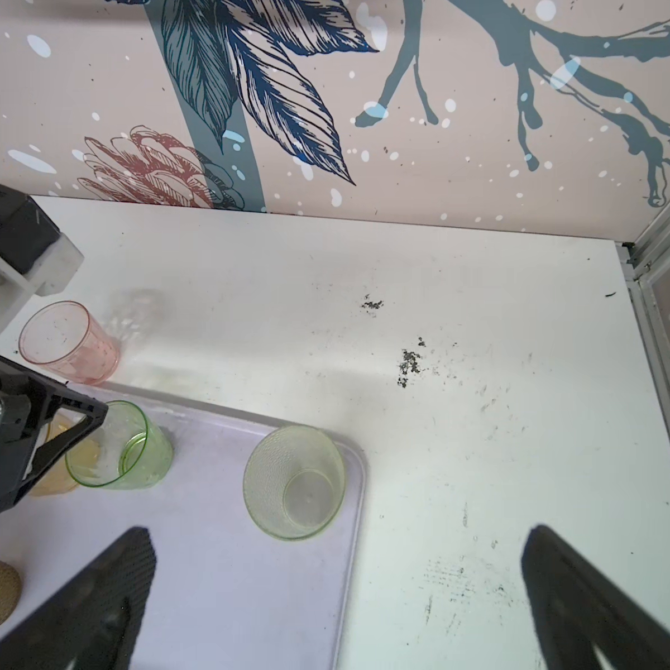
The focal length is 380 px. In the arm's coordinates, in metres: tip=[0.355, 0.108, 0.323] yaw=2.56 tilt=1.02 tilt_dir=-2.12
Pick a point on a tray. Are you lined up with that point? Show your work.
Tray: at (245, 603)
Spot straight below the gripper: (352, 567)
Error right in the picture ~ -0.099 m
Error up in the picture ~ -0.027 m
Picture right, in the arm's axes = (cos(yaw), sin(yaw)) = (cos(2.56), sin(2.56)) = (-0.836, 0.549)
Picture up, in the arm's axes = (-sin(yaw), cos(yaw)) = (-0.549, -0.836)
Move = error right * picture right + error up * picture up = -0.099 * (-0.836, 0.549) + (-0.027) * (-0.549, -0.836) = (0.098, -0.032) m
Target = tip + move = (0.355, 0.108) + (0.098, -0.032) = (0.453, 0.076) m
Length of the move = sqrt(0.098**2 + (-0.032)**2) = 0.103 m
Lined up (within 0.02 m)? 0.103 >= 0.02, so no
